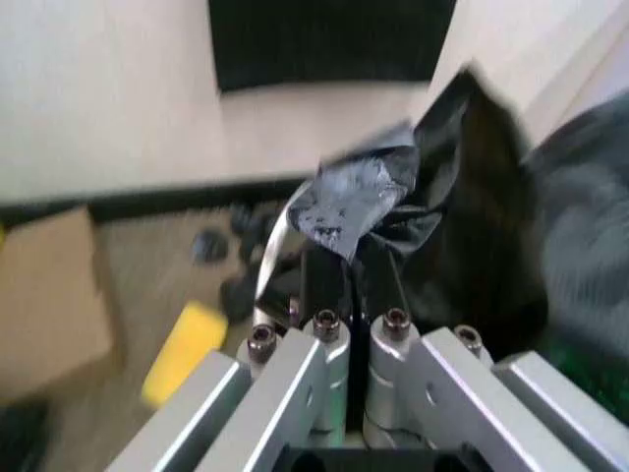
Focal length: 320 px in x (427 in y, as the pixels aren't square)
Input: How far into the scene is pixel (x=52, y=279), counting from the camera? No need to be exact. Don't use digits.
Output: Forty-three centimetres.
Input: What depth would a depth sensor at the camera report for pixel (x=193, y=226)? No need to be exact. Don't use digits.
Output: Fifty-six centimetres.
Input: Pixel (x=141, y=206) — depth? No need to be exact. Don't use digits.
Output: Fifty-three centimetres.
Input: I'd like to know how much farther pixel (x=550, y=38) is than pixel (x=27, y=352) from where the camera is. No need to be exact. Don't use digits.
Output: Fifteen centimetres.
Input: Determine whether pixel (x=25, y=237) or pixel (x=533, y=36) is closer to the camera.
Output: Pixel (x=25, y=237).
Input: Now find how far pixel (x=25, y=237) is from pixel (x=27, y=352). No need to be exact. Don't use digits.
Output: Fourteen centimetres.
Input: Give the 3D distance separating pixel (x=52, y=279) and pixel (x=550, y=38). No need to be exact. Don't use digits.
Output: Eighty-two centimetres.
